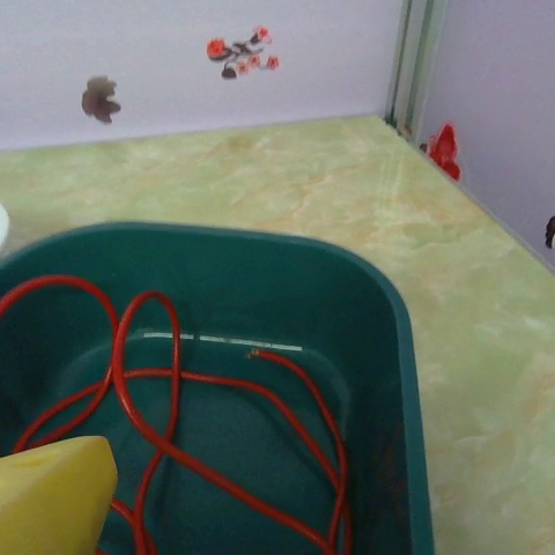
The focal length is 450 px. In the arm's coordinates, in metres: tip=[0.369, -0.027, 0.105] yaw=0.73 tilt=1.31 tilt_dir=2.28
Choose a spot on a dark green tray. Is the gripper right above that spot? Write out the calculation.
Dark green tray: pixel (407, 382)
Where the gripper would land: below the picture
Offset right in the picture: about 0.025 m
Offset up in the picture: about 0.041 m
Picture right, in the arm's axes = (cos(yaw), sin(yaw)) = (cos(0.73), sin(0.73)) = (0.745, 0.667)
Picture up, in the arm's axes = (-sin(yaw), cos(yaw)) = (-0.667, 0.745)
Move = offset right * picture right + offset up * picture up = 0.025 * (0.745, 0.667) + 0.041 * (-0.667, 0.745) = (-0.009, 0.047) m
New position = tip + move = (0.369, -0.027) + (-0.009, 0.047) = (0.360, 0.020) m
Distance to move = sqrt((-0.009)^2 + 0.047^2) = 0.048 m
Lined up (within 0.02 m)? 0.048 >= 0.02, so no
